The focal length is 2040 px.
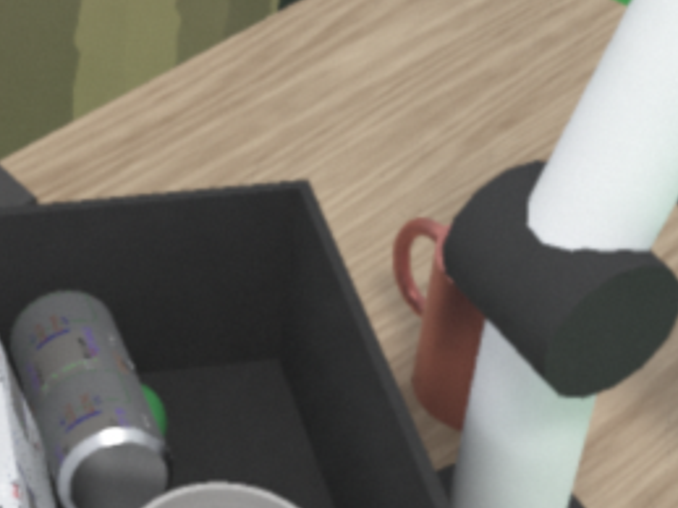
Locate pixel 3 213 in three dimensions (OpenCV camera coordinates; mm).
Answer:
(-163, -20, 988)

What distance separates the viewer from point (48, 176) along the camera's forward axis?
1208mm

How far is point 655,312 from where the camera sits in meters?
0.869

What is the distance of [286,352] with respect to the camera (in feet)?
3.556

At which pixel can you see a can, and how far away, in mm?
(90,409), 912 mm

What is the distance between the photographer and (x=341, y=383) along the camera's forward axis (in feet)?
3.244

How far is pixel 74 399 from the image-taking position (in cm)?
92.2

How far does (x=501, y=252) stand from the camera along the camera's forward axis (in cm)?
86.6

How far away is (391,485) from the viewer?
927 millimetres

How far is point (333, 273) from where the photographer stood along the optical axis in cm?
98.4
